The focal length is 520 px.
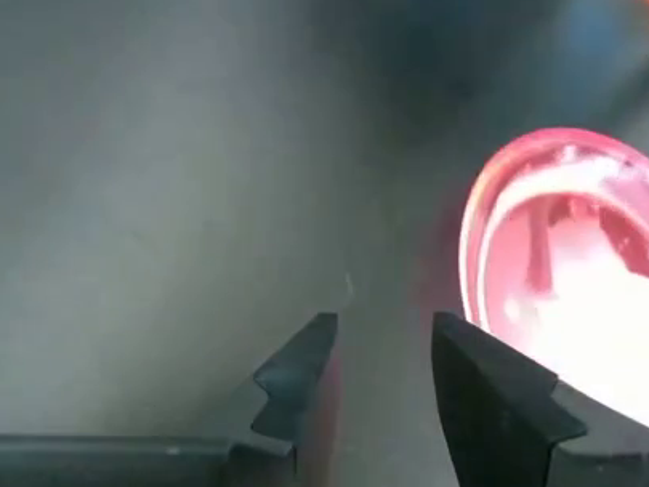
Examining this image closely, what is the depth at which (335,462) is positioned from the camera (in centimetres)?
15.7

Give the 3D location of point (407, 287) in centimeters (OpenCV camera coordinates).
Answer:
(3.0, 1.6, 18.8)

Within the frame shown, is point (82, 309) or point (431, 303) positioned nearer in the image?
point (82, 309)

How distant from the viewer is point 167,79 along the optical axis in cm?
18.3

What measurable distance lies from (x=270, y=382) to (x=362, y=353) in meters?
0.104

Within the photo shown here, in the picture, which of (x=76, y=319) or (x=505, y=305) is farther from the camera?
(x=505, y=305)

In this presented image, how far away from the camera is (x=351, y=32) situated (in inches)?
8.78

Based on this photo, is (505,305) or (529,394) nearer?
(529,394)

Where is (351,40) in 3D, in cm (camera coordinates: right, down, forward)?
(1.2, -8.7, 22.2)

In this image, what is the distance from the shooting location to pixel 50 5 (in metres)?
0.177

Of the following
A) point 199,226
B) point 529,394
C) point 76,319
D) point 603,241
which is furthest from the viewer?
point 603,241

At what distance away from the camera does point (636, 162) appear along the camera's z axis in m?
0.243

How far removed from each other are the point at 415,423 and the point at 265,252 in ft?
0.247

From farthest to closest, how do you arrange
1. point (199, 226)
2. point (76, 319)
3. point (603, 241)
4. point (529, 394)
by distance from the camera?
point (603, 241) → point (199, 226) → point (76, 319) → point (529, 394)

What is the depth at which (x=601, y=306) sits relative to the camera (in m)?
0.216

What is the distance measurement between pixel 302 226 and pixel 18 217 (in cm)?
8.6

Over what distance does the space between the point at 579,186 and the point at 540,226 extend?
3.4cm

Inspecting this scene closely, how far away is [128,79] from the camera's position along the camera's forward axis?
0.583 ft

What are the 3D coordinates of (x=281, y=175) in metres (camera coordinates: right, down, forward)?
(-0.015, -0.024, 0.186)

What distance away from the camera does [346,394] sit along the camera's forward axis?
0.166 meters

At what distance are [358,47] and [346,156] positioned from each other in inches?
2.19

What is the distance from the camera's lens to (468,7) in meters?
0.259

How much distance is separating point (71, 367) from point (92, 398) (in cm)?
1.0
